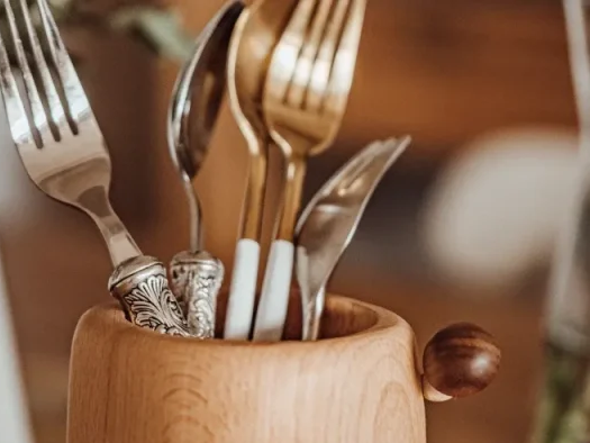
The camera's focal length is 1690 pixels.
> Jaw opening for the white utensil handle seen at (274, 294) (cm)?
About 0.8 cm
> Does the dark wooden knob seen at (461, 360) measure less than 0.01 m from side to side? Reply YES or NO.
NO
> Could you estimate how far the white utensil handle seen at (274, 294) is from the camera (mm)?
About 475 mm
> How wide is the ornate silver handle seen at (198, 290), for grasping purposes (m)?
About 0.013 m
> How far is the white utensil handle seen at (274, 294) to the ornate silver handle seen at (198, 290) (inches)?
About 0.9 in
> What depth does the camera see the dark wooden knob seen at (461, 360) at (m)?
About 0.440 m
